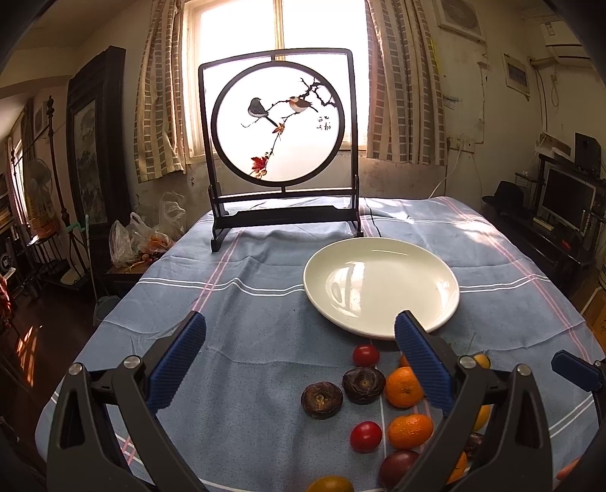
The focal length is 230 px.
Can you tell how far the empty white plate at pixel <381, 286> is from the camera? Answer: 14.6 in.
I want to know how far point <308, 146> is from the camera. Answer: 19.5 in.
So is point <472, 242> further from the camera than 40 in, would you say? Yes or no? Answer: No.
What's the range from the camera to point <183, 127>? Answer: 41.0 in.
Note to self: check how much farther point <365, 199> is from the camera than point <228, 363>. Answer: 19.6 in.
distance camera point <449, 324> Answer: 10.9 in.
